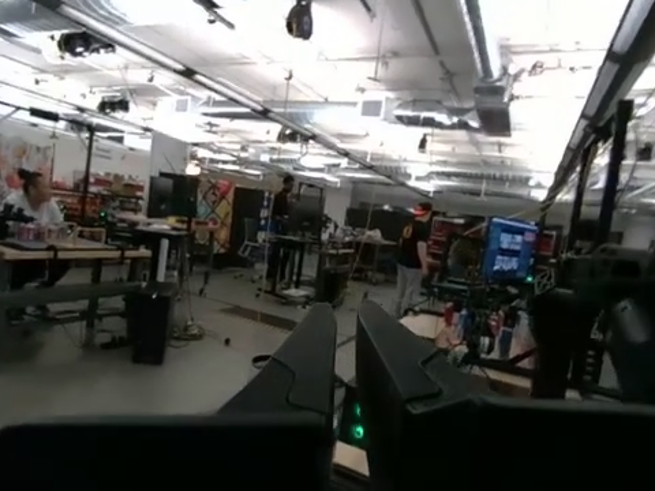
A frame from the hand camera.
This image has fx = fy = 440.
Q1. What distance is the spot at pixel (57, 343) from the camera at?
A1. 134.2 in

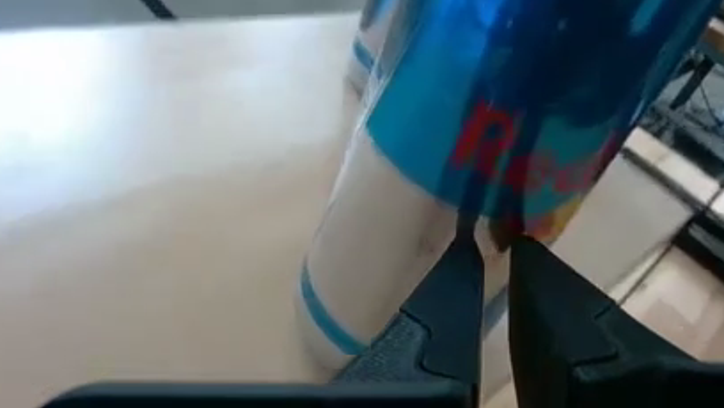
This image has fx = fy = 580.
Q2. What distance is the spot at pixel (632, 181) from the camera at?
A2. 10.5 in

